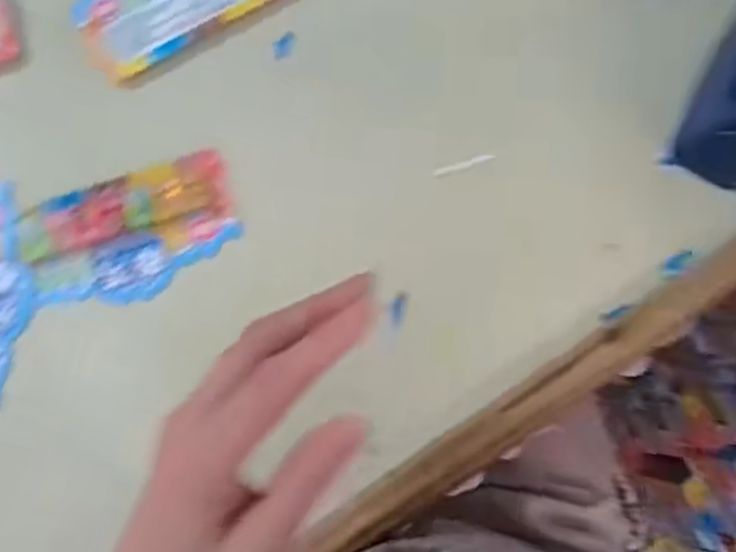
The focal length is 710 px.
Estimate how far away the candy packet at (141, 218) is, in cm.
44.2
